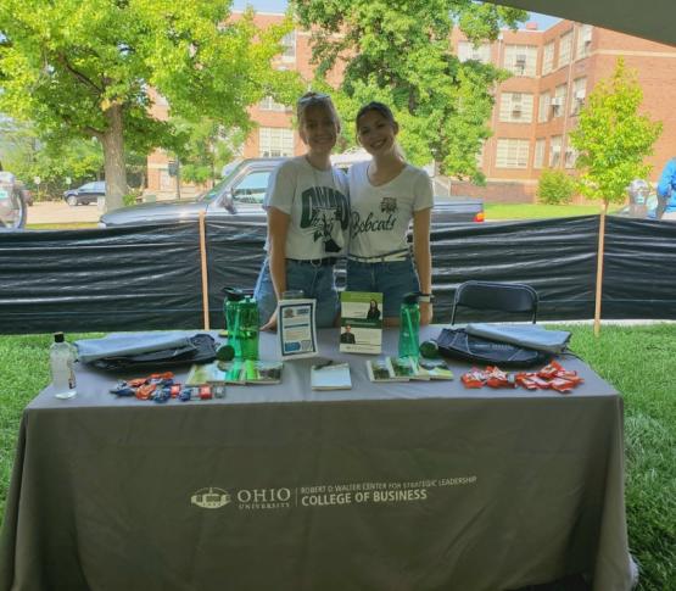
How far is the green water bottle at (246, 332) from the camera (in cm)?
176.9
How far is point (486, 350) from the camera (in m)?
1.826
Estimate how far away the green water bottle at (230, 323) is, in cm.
177.8
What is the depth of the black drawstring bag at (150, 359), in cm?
172.3
